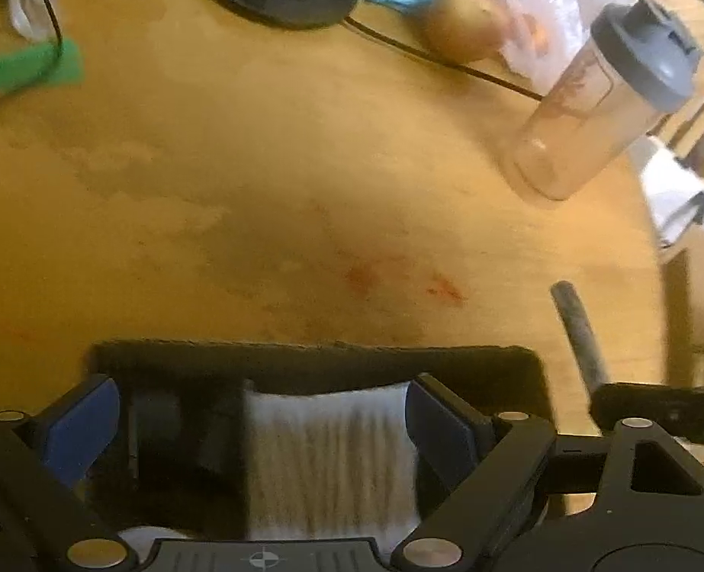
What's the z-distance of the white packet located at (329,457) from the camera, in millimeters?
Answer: I'd estimate 232 millimeters.
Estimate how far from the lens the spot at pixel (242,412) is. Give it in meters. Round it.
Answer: The spot at pixel (242,412) sits about 0.24 meters away.
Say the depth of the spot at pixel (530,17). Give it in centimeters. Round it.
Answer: That's 52 centimeters.
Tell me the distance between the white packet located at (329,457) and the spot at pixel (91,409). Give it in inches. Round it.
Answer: Best guess: 5 inches.
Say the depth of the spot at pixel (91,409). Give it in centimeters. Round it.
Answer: Approximately 11 centimeters.
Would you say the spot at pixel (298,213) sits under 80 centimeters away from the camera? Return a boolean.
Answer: True
